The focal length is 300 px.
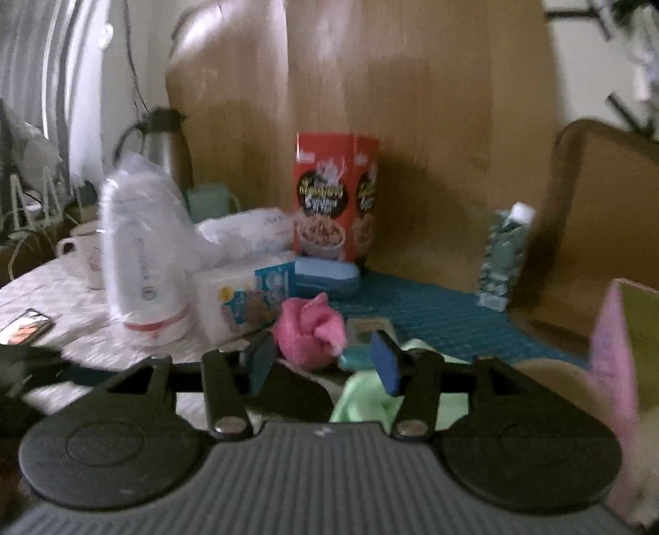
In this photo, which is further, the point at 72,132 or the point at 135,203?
the point at 72,132

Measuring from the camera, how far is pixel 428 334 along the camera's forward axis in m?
0.26

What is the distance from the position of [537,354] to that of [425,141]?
30.0 centimetres

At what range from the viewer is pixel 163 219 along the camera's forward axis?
0.25 meters

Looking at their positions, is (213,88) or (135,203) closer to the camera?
(135,203)

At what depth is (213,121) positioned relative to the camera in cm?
56.6

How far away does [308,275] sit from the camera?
32.2cm

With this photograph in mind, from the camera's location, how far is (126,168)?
0.22 m

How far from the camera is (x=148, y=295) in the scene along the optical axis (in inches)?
9.86

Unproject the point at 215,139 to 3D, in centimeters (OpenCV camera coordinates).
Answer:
(-22.2, -26.3, 58.1)

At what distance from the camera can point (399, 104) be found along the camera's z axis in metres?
0.37

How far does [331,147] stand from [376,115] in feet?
0.40

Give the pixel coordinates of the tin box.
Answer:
(618, 341)

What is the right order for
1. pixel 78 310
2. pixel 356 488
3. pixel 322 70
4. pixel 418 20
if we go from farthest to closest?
1. pixel 322 70
2. pixel 418 20
3. pixel 78 310
4. pixel 356 488

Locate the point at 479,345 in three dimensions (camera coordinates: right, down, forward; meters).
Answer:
(0.141, 0.073, 0.239)

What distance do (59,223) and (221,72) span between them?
0.56m

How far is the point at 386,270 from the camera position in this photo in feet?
1.49

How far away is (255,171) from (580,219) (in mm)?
540
